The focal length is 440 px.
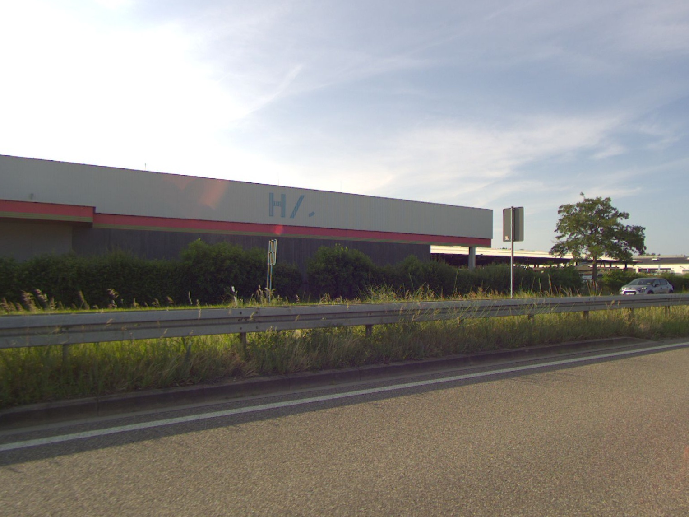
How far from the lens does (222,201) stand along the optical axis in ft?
124

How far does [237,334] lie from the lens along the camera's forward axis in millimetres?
5750

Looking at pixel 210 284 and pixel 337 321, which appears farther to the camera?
pixel 210 284

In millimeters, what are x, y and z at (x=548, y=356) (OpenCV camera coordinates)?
(3385, 1561, 7312)

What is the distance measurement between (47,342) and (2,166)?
3329cm

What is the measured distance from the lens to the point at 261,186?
39.6 meters

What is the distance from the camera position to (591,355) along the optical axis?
7469 mm

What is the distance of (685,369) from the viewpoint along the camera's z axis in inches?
257

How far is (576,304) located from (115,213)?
3318 cm

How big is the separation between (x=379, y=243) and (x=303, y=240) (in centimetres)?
861

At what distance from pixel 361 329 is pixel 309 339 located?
3.62 feet

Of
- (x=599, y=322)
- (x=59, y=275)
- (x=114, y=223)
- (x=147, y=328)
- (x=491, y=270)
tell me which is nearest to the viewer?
(x=147, y=328)

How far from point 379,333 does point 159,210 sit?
32.6m

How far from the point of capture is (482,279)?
40332mm

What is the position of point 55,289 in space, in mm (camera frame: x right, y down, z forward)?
(-15390, 1576, 23738)

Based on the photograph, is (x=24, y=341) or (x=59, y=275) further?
(x=59, y=275)

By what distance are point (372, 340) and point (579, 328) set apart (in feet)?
15.5

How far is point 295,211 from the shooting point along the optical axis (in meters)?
41.2

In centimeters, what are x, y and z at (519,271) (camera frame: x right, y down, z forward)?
(1654, 119, 4178)

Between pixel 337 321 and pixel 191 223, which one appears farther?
pixel 191 223

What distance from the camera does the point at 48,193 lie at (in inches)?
1244

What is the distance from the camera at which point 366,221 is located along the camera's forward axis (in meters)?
45.1

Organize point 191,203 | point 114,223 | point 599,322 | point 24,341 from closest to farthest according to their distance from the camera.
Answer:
point 24,341 < point 599,322 < point 114,223 < point 191,203
